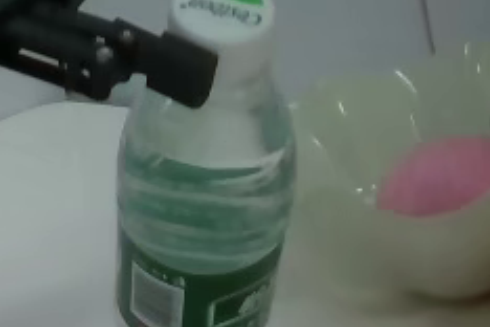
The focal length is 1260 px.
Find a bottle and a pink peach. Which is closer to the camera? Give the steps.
Bottle: pixel (206, 219), depth ≈ 41.3 cm
Pink peach: pixel (442, 170), depth ≈ 49.0 cm
Depths: 41.3 < 49.0
Closer: bottle
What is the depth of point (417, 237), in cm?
46.0
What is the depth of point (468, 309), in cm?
49.2
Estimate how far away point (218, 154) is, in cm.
40.4
